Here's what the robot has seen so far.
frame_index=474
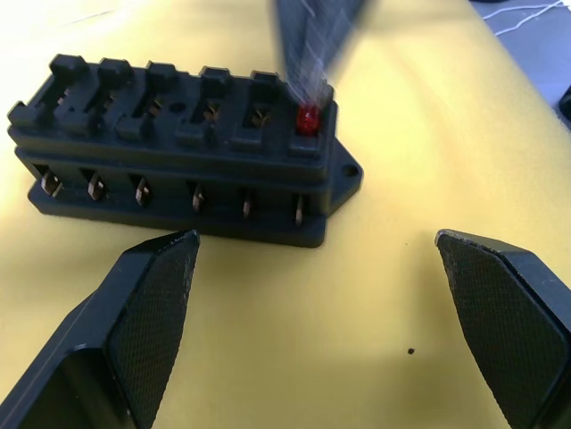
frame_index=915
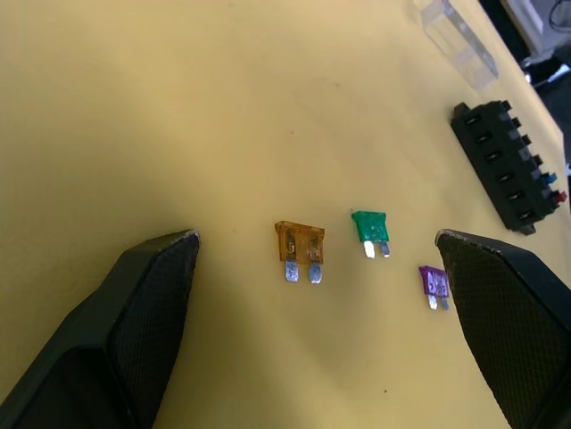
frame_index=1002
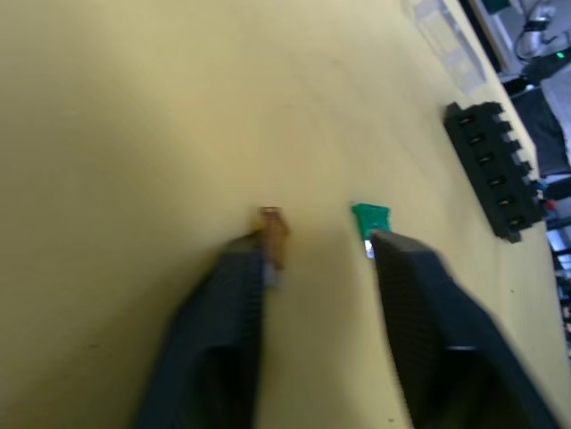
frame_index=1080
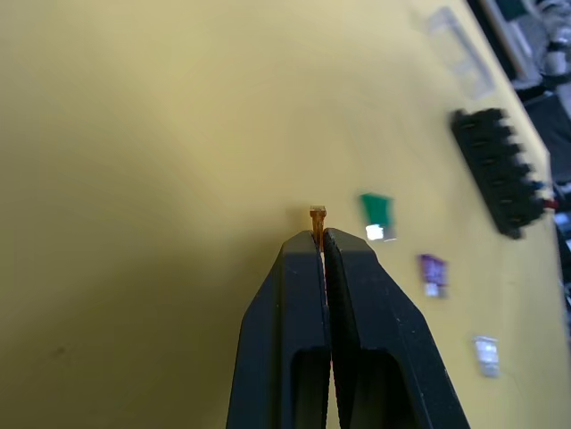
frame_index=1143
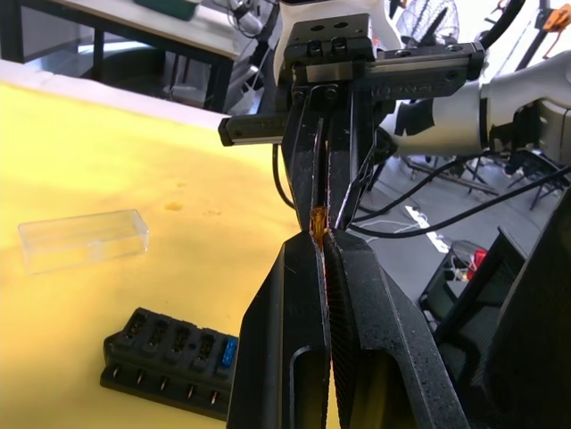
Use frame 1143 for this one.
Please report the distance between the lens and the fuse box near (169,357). 0.205 m
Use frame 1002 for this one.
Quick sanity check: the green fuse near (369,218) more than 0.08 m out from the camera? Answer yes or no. yes
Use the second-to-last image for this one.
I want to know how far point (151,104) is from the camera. 0.096 m
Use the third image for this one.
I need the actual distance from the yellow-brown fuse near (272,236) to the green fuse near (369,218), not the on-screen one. 0.049 m
